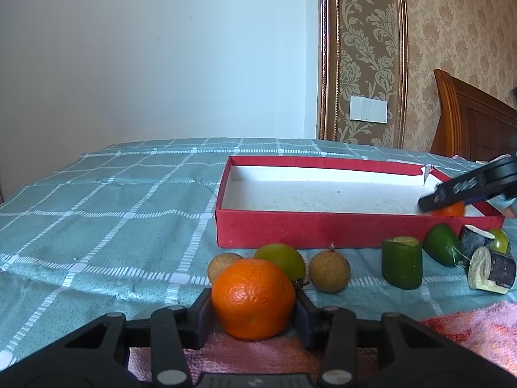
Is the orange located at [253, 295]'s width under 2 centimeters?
no
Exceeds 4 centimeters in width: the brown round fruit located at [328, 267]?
no
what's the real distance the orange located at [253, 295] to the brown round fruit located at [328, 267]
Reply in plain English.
Straight-line distance, the orange located at [253, 295] to the brown round fruit located at [328, 267]: 6.9 centimeters.
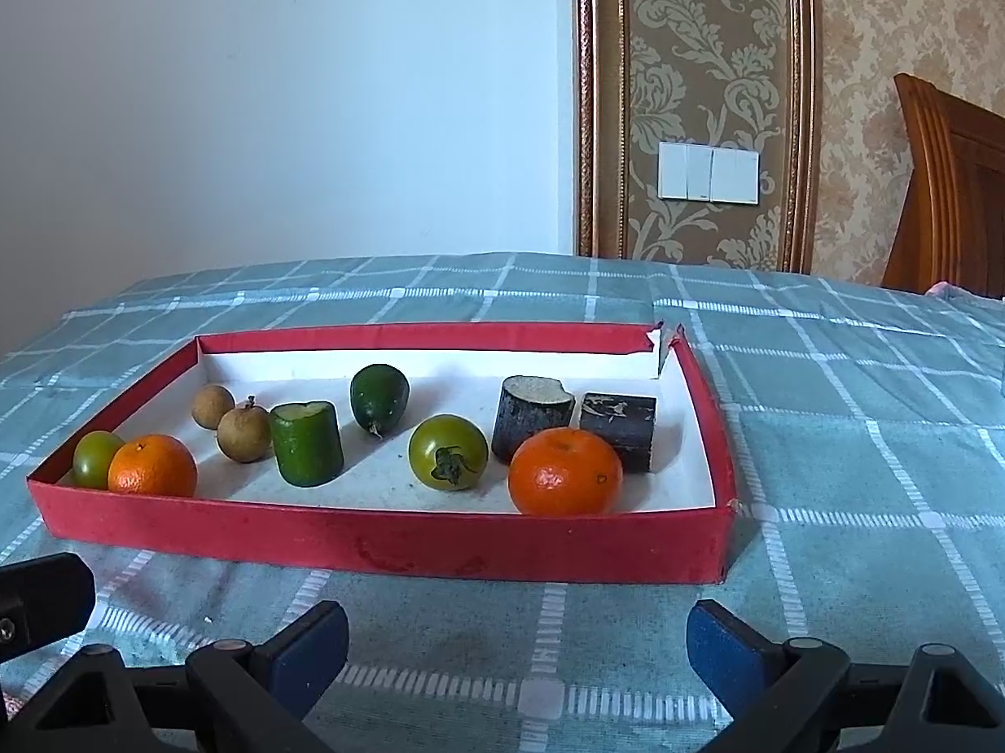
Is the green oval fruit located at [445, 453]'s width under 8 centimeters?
yes
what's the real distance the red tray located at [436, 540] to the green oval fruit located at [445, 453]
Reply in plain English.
Straight-line distance, the red tray located at [436, 540] to the green oval fruit located at [445, 453]: 5.5 centimeters.
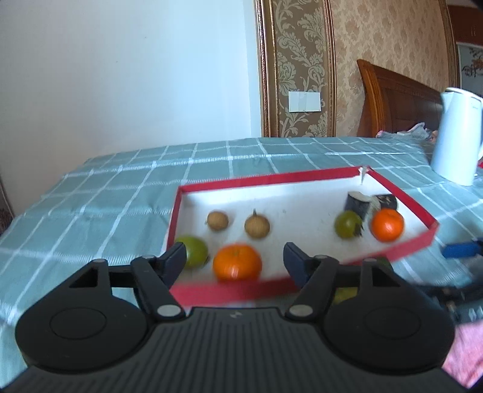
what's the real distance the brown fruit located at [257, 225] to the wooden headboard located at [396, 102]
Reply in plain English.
Straight-line distance, the brown fruit located at [257, 225] to the wooden headboard located at [396, 102]: 138.4 centimeters.
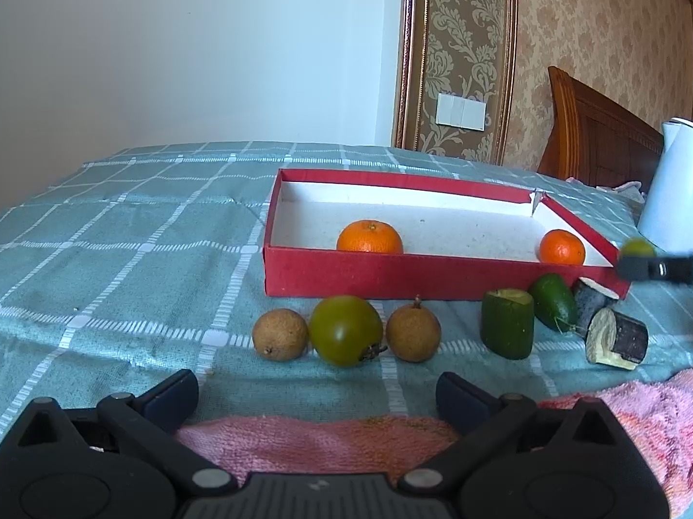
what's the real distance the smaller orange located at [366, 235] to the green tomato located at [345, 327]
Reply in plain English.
Straight-line distance, the smaller orange located at [366, 235] to the green tomato located at [345, 327]: 8.4 centimeters.
